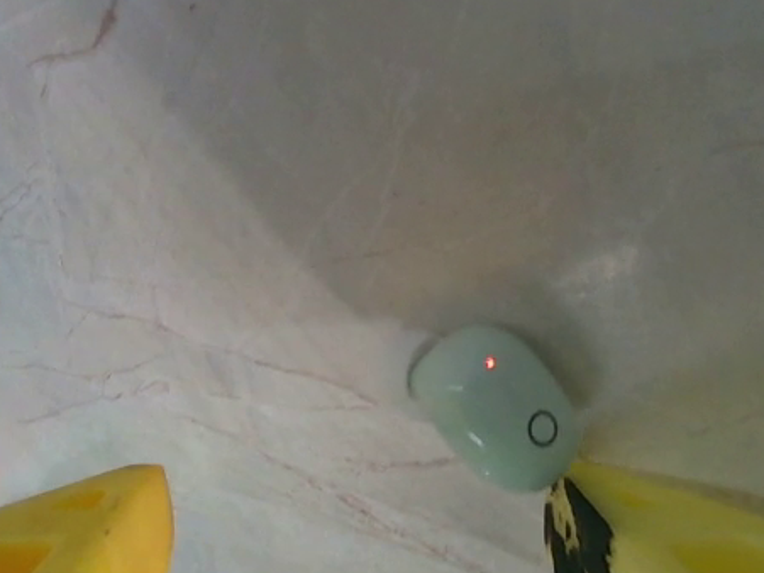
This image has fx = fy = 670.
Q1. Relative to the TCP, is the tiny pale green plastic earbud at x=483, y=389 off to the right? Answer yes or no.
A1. Yes

